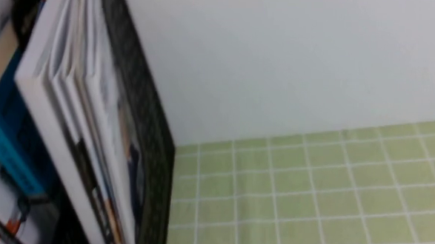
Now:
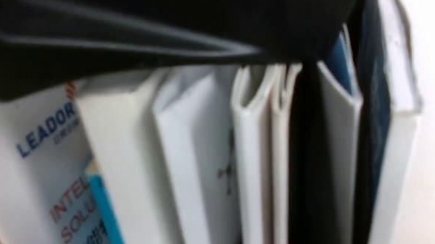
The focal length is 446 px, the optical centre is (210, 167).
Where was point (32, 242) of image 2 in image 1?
out of view
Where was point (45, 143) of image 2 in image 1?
out of view
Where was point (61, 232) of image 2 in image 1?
out of view
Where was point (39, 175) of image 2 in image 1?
out of view
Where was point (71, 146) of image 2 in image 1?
out of view
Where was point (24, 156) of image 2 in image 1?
out of view
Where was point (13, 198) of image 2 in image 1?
out of view
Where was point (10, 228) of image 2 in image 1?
out of view
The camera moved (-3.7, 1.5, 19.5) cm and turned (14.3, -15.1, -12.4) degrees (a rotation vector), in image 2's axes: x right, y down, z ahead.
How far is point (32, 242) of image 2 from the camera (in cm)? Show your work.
Same point in image 1: out of view, so can't triangulate
Estimated depth ~ 15.8 cm
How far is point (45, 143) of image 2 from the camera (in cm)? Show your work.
Same point in image 1: out of view, so can't triangulate
Estimated depth ~ 15.5 cm
